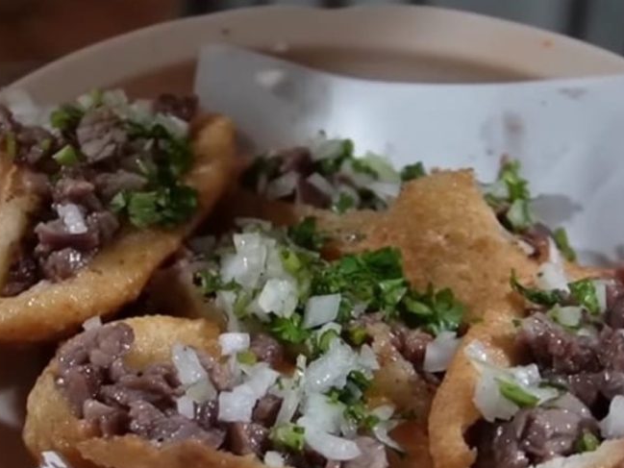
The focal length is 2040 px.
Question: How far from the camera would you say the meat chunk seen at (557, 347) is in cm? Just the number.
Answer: 50.7

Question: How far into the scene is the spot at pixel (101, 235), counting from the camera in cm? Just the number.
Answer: 54.9

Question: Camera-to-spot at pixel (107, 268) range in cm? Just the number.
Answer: 54.3

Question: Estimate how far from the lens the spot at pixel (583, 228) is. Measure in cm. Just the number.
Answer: 62.2

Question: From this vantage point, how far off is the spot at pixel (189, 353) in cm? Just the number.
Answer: 51.4

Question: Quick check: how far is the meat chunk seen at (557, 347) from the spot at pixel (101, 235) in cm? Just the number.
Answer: 12.9

